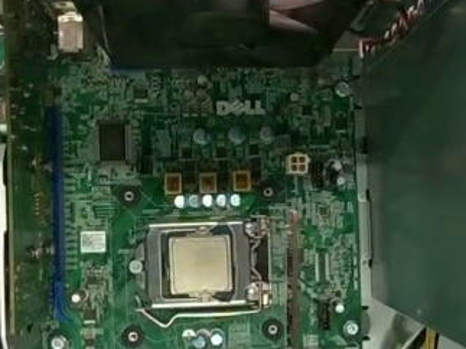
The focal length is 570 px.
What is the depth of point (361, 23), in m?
0.280
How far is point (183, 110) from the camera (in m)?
0.311
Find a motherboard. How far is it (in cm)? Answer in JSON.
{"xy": [129, 241], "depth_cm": 30.6}
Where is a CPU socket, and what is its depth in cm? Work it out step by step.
Location: (205, 268)
Edges: (139, 276), (268, 267)
Size in the image = sqrt((268 - 139)^2 + (276 - 267)^2) = 129 px
Physical size ≈ 6.9 cm
Distance from the camera = focal length * physical size / size in the image = 570 * 6.9 / 129 = 30.5 cm
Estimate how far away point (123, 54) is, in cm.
22.9
